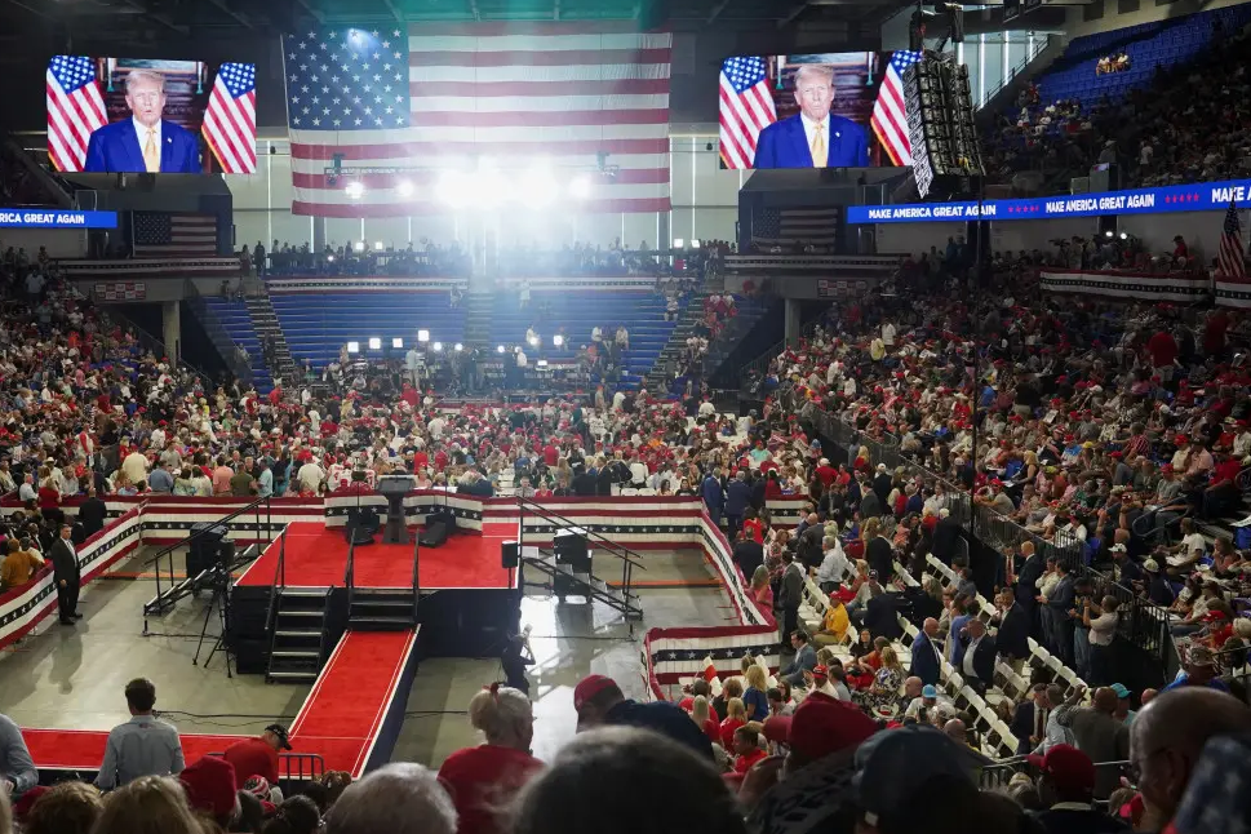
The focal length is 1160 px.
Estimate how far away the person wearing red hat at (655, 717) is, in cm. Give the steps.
Endpoints: (574, 705), (709, 738)
Physical size ~ 36.4 cm
Size in pixels = sqrt((709 - 574)**2 + (738 - 705)**2) = 139 px
Distance from the camera = focal length * physical size / size in pixels = 1160 * 36.4 / 139 = 303.8 cm
